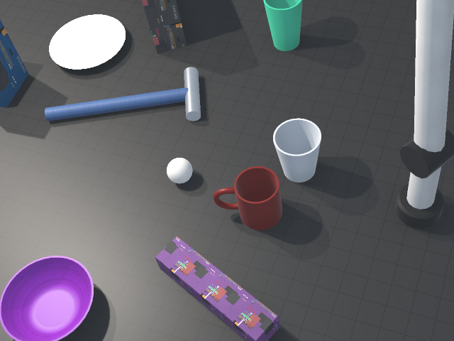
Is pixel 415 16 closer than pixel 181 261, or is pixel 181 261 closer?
pixel 181 261

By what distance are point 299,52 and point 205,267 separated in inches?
19.42

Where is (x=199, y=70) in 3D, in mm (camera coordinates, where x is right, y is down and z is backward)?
(-52, -190, -1270)

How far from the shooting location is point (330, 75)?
3.996 feet

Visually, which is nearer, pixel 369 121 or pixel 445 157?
pixel 445 157

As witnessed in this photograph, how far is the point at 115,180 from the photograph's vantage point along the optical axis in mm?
1140

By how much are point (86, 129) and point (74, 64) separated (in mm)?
167

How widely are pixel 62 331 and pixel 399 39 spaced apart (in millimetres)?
788

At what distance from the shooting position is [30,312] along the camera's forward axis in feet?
3.31

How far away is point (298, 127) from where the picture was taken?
106.6cm

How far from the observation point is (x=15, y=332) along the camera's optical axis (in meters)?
0.97

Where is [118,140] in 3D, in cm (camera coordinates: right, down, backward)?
(-19.5, -5.4, -119.4)

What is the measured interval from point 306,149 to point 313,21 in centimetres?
33.6

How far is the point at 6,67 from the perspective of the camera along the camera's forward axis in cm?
125.6

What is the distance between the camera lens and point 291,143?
1089 mm

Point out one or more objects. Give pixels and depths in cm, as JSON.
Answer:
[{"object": "box", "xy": [218, 292], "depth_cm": 95.0}]

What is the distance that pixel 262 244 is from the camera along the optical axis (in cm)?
102.9

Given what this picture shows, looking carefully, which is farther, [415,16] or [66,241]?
[415,16]
